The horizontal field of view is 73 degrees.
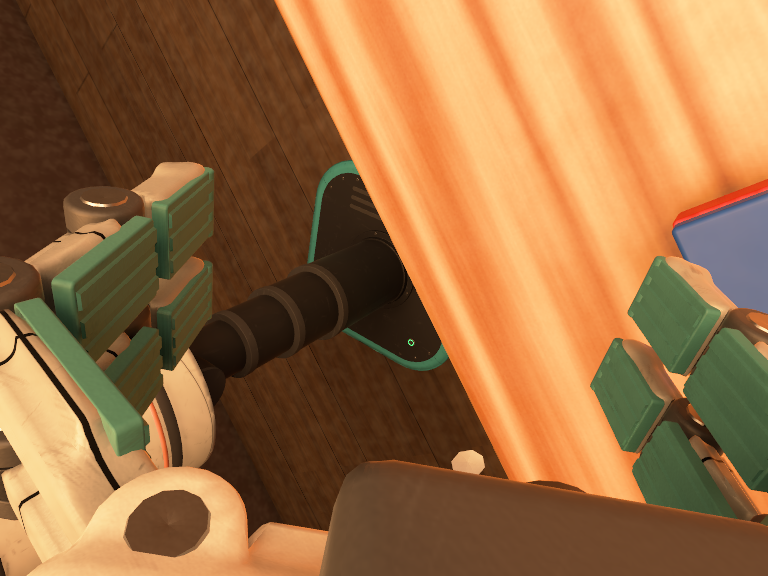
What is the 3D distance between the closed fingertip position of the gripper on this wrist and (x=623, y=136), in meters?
0.21

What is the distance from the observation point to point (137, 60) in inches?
72.65

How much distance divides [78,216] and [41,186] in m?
2.32

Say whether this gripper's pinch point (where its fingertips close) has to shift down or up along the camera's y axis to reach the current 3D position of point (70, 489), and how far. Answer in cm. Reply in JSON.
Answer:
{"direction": "down", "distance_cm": 2.3}

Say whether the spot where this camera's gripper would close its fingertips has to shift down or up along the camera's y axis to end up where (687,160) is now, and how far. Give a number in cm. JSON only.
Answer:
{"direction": "up", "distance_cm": 6.8}

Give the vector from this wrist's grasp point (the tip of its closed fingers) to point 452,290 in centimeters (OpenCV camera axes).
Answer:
(4.1, 0.2, 23.7)

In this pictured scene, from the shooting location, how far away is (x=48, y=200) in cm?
200.8

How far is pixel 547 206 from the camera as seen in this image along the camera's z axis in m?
0.33

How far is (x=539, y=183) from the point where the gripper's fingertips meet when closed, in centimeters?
20.7

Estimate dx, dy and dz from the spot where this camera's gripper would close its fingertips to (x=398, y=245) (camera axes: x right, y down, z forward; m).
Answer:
(0.001, -0.033, 0.254)

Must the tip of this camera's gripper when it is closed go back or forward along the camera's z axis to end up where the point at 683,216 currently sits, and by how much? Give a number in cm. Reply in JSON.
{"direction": "forward", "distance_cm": 11.8}

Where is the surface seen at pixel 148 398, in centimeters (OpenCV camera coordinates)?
(-5.5, 2.6, 12.0)

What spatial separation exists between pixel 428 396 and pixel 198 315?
146.9 cm

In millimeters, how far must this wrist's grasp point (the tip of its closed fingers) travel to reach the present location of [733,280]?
185

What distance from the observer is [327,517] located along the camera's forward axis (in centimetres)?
206.8

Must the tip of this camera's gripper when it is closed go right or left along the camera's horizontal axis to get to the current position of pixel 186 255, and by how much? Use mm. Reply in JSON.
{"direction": "left", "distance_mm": 59}

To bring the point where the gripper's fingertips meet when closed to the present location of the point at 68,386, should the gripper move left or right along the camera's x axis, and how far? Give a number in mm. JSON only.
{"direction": "left", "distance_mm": 50}

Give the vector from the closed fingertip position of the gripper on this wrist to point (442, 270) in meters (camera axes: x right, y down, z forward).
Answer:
(0.033, -0.013, 0.237)

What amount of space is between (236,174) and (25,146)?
955 mm

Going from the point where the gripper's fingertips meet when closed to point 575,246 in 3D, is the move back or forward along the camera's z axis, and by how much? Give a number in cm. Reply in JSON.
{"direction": "forward", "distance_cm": 17.6}
